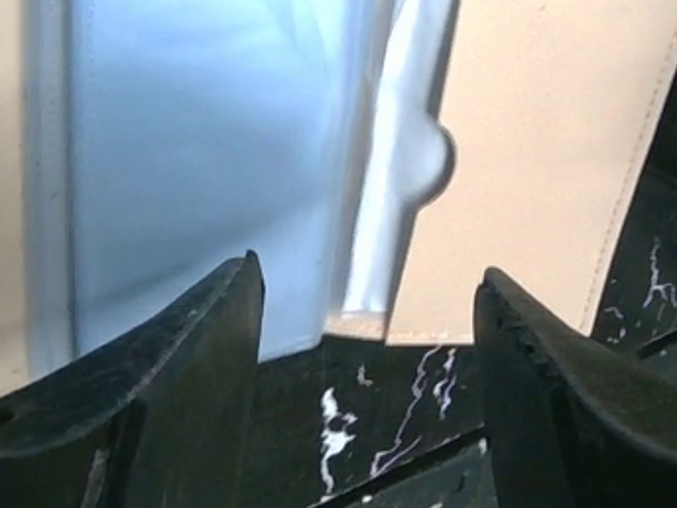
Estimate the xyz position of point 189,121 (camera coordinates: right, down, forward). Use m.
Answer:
(-0.028, -0.026, 0.148)

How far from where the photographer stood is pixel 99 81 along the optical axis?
5.31 inches

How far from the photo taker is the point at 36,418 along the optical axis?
0.078 metres

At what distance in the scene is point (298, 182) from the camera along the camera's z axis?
0.169 meters

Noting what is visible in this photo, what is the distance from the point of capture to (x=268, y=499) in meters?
0.231

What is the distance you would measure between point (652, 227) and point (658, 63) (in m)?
0.112

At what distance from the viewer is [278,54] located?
15.1 cm

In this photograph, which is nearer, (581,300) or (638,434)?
(638,434)

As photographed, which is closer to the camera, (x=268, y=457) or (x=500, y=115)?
(x=500, y=115)

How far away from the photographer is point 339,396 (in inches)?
8.90

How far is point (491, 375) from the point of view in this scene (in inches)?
5.18

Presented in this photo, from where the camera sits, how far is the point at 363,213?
0.183m

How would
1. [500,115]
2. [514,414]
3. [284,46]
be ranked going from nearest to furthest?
1. [514,414]
2. [284,46]
3. [500,115]

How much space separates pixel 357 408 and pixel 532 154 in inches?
3.76

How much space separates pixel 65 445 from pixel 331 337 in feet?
0.492

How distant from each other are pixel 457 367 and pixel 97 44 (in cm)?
15.8

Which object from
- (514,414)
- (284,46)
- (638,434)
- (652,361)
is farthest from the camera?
(652,361)

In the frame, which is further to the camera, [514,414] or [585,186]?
[585,186]

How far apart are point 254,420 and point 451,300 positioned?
62 mm

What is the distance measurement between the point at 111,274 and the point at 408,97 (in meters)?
0.074

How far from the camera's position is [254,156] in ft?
0.524

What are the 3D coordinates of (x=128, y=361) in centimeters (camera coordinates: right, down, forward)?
(-2.5, 1.3, 9.7)

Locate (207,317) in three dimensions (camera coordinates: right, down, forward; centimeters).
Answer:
(-1.9, 0.9, 11.3)
